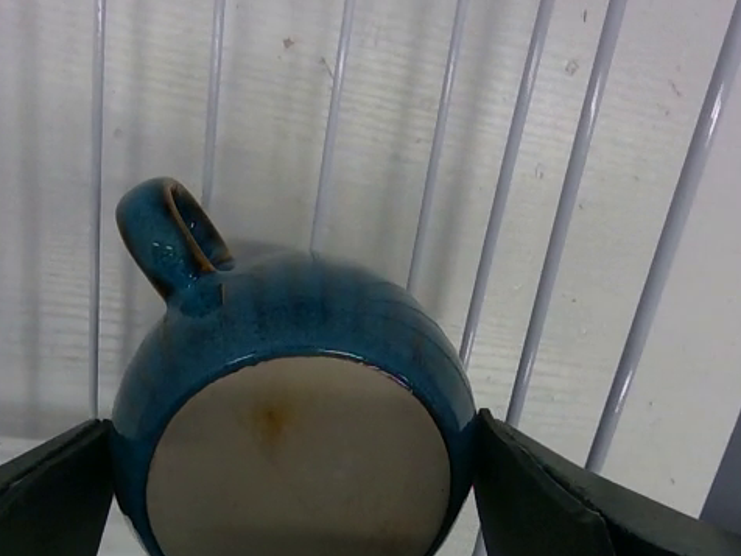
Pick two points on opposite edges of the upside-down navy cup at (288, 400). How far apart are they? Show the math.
Actual size ~ 7.4 cm
Opposite edges: (118, 397), (474, 405)
Size in the image = sqrt((474 - 118)**2 + (405 - 397)**2) = 356 px
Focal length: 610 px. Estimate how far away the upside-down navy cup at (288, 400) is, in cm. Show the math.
Distance = focal length * actual size / size in the image = 610 * 7.4 / 356 = 12.7 cm
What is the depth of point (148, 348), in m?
0.125
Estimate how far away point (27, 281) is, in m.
0.186
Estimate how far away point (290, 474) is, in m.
0.120
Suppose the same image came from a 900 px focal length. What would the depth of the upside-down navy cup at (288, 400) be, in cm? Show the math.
Distance = focal length * actual size / size in the image = 900 * 7.4 / 356 = 18.7 cm
